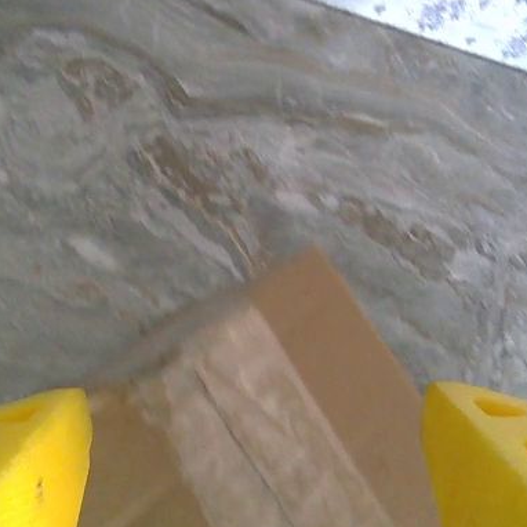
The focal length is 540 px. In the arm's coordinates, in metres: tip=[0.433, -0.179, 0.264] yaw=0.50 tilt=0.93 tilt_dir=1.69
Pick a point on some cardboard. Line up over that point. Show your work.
Cardboard: at (261, 417)
Where the gripper would land: (133, 421)
Offset right in the image ≈ 0.042 m
Offset up in the image ≈ 0.001 m
Image right, in the arm's axes = (cos(yaw), sin(yaw)) = (cos(0.50), sin(0.50)) = (0.878, 0.479)
Image up, in the arm's axes = (-sin(yaw), cos(yaw)) = (-0.479, 0.878)
Move = offset right × image right + offset up × image up = 0.042 × (0.878, 0.479) + 0.001 × (-0.479, 0.878) = (0.036, 0.021) m
Target = tip + move = (0.433, -0.179) + (0.036, 0.021) = (0.469, -0.158) m
Distance to move = √(0.036² + 0.021²) = 0.042 m
Lined up before the move (within 0.02 m)? 0.042 ≥ 0.02, so no
